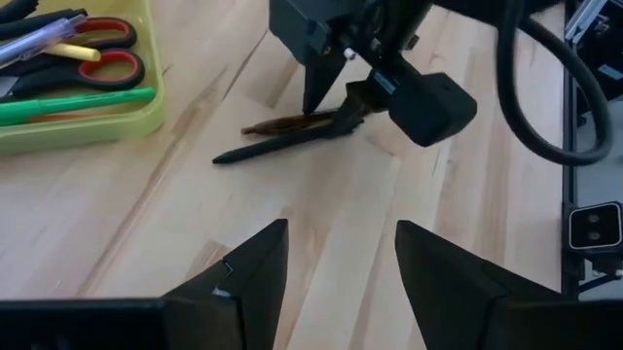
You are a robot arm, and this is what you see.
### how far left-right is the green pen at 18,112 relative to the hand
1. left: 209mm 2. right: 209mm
1

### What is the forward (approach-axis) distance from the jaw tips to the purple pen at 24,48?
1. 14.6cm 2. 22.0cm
1

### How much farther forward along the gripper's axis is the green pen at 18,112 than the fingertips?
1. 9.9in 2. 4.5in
2

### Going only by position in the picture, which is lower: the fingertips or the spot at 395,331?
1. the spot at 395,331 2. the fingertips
1

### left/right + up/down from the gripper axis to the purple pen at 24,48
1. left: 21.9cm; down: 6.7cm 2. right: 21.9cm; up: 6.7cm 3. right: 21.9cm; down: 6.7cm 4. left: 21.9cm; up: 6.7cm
4

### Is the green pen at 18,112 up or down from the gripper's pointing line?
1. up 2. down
1

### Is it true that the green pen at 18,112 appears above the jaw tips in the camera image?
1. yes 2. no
1

